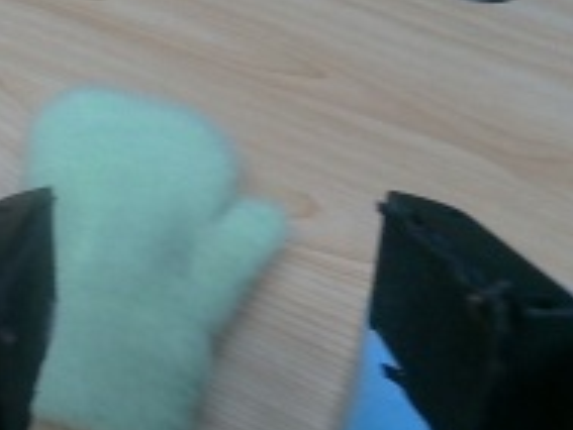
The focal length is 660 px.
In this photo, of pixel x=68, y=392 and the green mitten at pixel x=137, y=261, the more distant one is the green mitten at pixel x=137, y=261.
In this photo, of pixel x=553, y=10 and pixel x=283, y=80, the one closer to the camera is pixel x=283, y=80.
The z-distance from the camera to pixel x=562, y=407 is 75 mm.
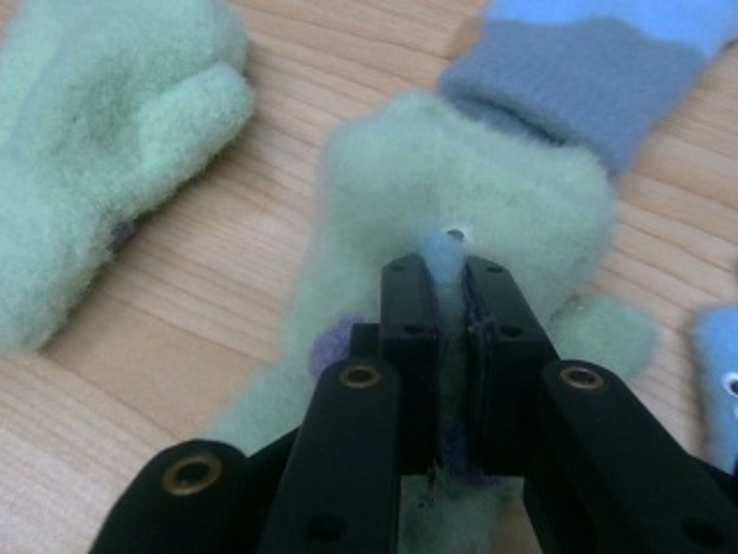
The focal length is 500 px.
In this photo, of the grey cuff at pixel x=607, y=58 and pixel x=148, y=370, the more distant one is the grey cuff at pixel x=607, y=58.
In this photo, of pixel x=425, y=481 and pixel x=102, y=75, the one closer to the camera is pixel x=425, y=481.
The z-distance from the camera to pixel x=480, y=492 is 81 mm.
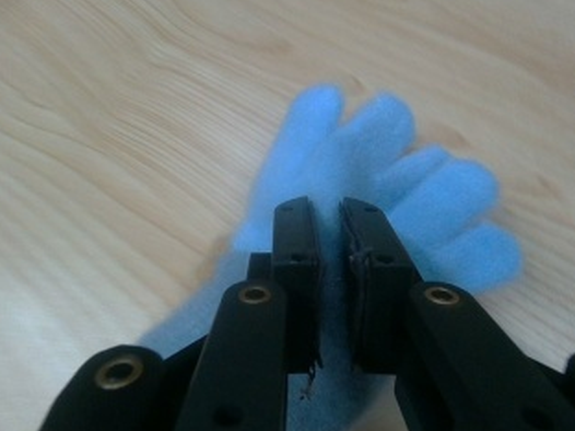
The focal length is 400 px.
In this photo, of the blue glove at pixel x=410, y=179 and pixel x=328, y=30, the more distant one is pixel x=328, y=30.
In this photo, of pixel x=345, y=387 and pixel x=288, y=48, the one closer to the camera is pixel x=345, y=387.
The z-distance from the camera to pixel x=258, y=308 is 68 mm.
